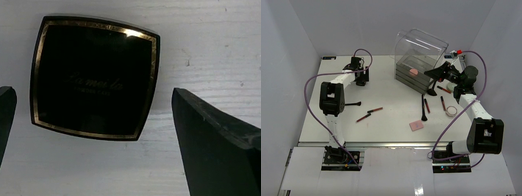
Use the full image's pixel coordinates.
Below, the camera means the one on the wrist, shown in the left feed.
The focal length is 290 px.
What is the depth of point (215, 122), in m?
0.095
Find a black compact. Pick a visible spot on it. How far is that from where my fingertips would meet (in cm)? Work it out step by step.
Where the fingertips would meet: at (92, 94), depth ~ 14.9 cm
Black compact: at (93, 66), depth ~ 15.2 cm
Forward = object depth - fingertip depth = 15.2 - 14.9 = 0.3 cm
Right of the fingertips ~ 0.1 cm
Down from the fingertips ~ -1.4 cm
Distance = sqrt(forward**2 + right**2 + down**2) = sqrt(0.3**2 + 0.1**2 + (-1.4)**2) = 1.4 cm
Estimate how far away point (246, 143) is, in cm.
7.7
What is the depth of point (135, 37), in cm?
14.9
